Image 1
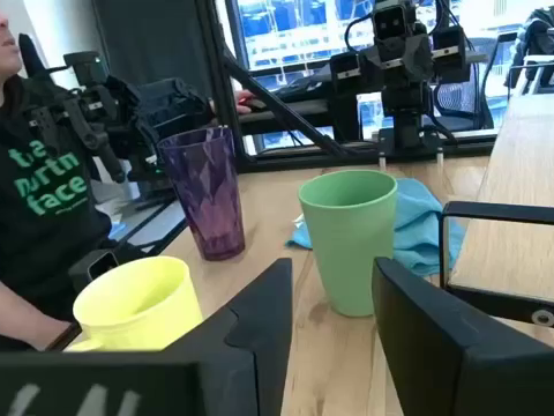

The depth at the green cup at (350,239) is 304 mm.
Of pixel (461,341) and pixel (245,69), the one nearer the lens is pixel (461,341).
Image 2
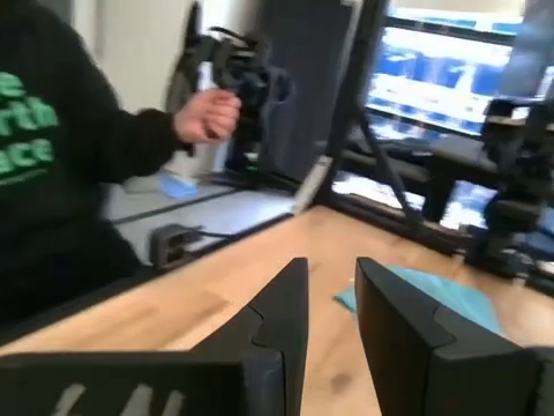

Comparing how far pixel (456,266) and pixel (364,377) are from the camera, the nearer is pixel (364,377).
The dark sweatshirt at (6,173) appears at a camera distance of 670 mm.
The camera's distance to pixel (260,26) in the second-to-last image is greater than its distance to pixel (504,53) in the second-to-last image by 516 mm.
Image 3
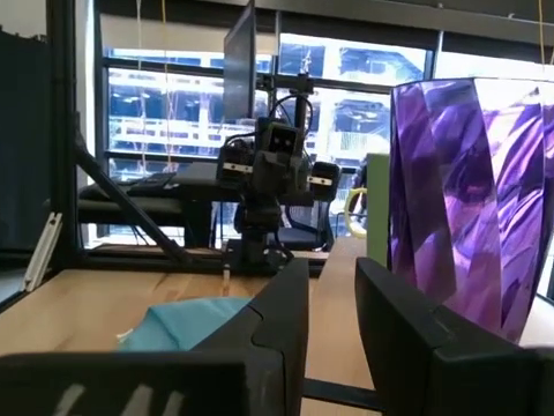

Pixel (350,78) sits 3733 mm from the camera.
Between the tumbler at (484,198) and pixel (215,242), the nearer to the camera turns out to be the tumbler at (484,198).
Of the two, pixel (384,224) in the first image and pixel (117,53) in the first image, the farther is pixel (117,53) in the first image.
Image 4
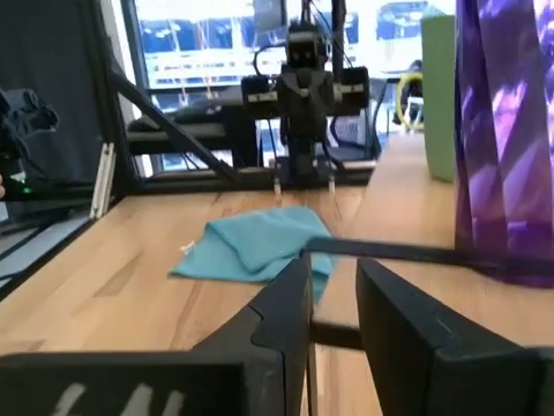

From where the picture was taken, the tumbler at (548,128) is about 138 mm away.
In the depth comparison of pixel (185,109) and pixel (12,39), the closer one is pixel (185,109).
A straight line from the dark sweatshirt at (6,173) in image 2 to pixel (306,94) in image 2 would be 2807 mm long.
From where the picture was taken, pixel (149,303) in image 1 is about 341 mm away.
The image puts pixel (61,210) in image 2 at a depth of 761 mm.
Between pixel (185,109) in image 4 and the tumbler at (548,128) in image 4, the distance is 1303 mm.
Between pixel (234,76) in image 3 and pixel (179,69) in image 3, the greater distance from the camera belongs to pixel (179,69) in image 3.
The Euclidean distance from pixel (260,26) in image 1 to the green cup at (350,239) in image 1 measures 3799 mm.
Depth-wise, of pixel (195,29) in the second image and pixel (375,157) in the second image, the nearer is pixel (375,157) in the second image.
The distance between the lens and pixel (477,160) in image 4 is 164 mm.
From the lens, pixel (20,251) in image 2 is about 719 mm away.
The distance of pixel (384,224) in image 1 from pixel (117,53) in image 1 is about 3300 mm.
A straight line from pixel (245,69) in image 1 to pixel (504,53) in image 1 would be 3321 mm long.
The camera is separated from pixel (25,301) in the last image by 450 mm.
